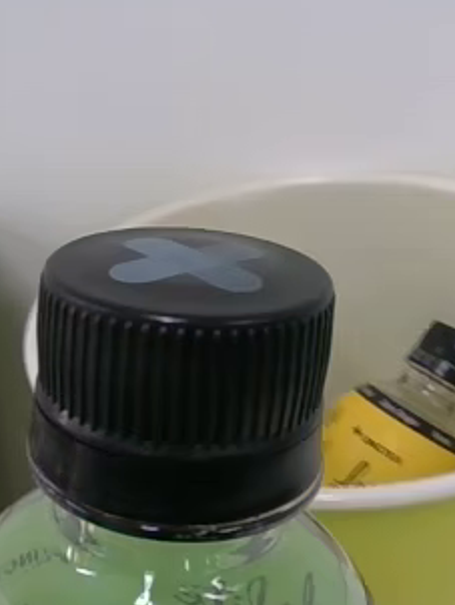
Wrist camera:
How far away does pixel (309, 45) sit from the point where this was shot? Round it. -> 33 centimeters
How far away does pixel (13, 5) sit from the point where this was shot? Round it. -> 34 centimeters
How far away does pixel (289, 67) sit from the point where this was shot? Round it. -> 34 centimeters
How far away does pixel (449, 575) sit from the point where this was shot? Round it. -> 23 centimeters
